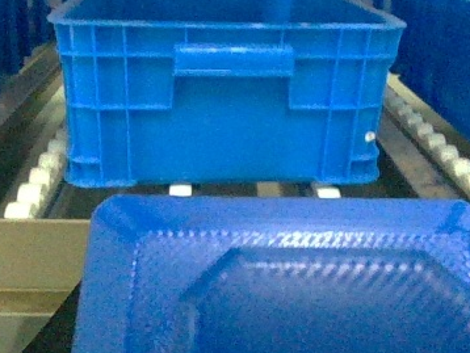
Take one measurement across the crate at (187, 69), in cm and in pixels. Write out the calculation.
True span ≈ 29.1 cm
Opposite edges: (64, 71), (389, 67)
Apparent span = √((389 - 64)² + (71 - 67)²) = 325 px
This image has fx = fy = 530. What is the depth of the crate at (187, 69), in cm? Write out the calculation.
Depth = focal length · true span / apparent span = 530 · 29.1 / 325 = 47.5 cm
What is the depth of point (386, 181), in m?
0.554
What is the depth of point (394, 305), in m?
0.076
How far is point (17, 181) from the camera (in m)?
0.575
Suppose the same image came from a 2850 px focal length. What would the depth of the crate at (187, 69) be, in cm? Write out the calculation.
Depth = focal length · true span / apparent span = 2850 · 29.1 / 325 = 255.2 cm
